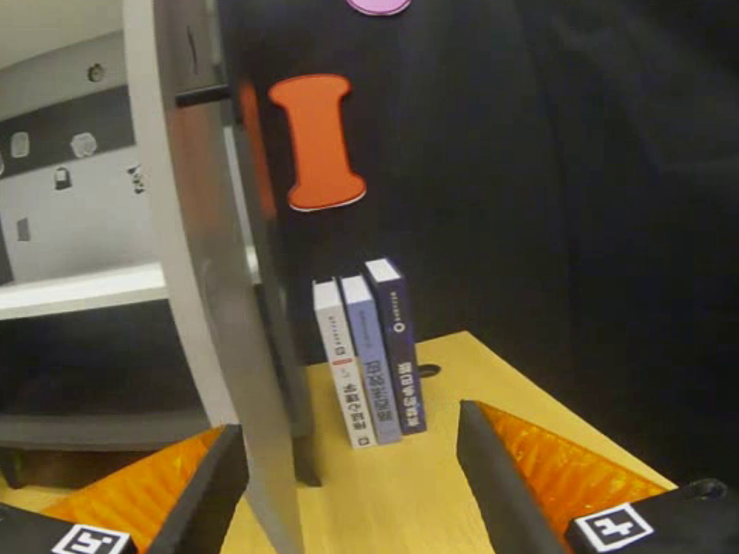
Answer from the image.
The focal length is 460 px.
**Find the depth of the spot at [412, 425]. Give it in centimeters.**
about 71.3 centimeters

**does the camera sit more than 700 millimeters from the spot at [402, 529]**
no

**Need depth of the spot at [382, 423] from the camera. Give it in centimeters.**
about 69.2 centimeters

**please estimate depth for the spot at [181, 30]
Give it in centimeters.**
about 24.1 centimeters

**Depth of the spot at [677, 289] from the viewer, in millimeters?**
about 781 millimeters

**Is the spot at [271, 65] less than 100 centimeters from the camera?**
yes

